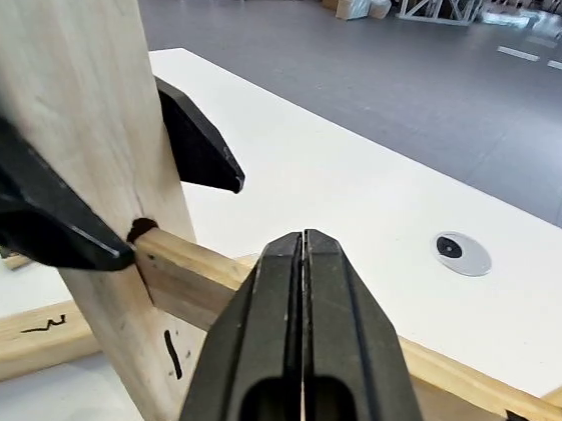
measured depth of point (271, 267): 3.3in
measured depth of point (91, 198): 2.9in
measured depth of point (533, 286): 11.0in
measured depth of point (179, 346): 4.8in
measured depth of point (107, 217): 3.2in
